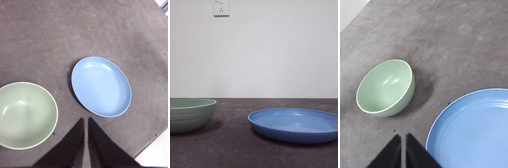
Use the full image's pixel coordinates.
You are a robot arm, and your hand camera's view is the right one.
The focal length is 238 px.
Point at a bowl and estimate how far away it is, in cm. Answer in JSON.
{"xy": [385, 87], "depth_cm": 55.9}
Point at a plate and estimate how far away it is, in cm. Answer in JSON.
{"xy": [497, 147], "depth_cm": 35.6}
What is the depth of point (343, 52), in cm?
74.7
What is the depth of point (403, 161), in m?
0.420
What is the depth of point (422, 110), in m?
0.467
